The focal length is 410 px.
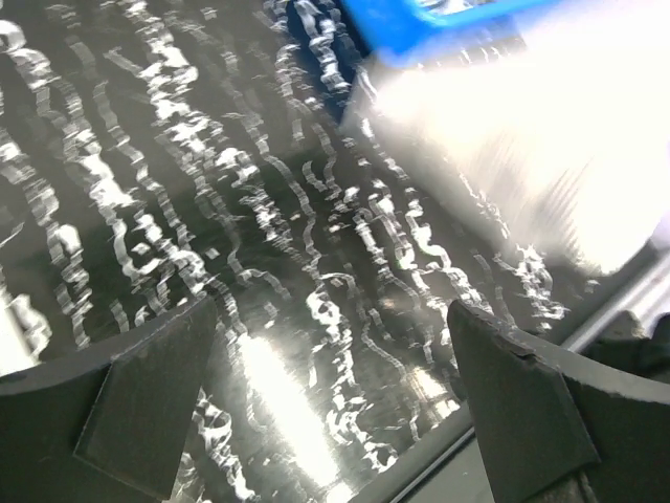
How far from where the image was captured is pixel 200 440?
38.0cm

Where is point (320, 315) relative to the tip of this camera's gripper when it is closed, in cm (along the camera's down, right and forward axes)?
(4.8, -1.5, 30.4)

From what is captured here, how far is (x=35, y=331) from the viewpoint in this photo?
356 millimetres

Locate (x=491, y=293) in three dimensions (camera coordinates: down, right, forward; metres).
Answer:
(0.051, 0.207, 0.543)

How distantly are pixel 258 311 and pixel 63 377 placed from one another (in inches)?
14.23

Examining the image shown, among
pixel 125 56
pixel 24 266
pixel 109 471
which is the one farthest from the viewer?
pixel 125 56

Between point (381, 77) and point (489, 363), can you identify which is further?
point (381, 77)

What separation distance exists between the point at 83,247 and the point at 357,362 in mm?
301

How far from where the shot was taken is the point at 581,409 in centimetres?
7.0

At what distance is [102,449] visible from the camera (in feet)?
0.259

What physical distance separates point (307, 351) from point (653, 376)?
0.407 m

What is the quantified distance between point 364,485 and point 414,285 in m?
0.228

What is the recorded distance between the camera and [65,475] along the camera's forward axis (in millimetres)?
72

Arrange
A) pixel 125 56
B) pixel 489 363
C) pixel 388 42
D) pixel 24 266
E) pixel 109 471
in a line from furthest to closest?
pixel 388 42 > pixel 125 56 > pixel 24 266 > pixel 489 363 > pixel 109 471

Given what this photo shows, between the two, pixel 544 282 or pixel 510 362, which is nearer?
pixel 510 362

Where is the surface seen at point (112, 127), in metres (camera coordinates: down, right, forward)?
(-0.135, -0.236, 0.426)

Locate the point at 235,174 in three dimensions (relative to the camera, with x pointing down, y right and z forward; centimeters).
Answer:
(-9.1, -11.5, 46.1)

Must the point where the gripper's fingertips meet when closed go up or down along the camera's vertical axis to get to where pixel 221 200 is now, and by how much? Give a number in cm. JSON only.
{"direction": "up", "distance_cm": 7.9}

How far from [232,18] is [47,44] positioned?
0.209 m

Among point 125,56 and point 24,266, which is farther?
point 125,56

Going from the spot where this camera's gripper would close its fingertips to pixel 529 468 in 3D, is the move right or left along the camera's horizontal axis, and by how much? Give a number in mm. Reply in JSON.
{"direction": "right", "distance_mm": 44}

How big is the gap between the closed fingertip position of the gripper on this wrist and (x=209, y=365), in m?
0.293

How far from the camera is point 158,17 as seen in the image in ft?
1.569

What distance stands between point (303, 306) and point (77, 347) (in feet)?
0.707

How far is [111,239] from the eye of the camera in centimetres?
39.8

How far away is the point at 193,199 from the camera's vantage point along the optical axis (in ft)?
1.432

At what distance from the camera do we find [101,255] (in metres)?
0.391
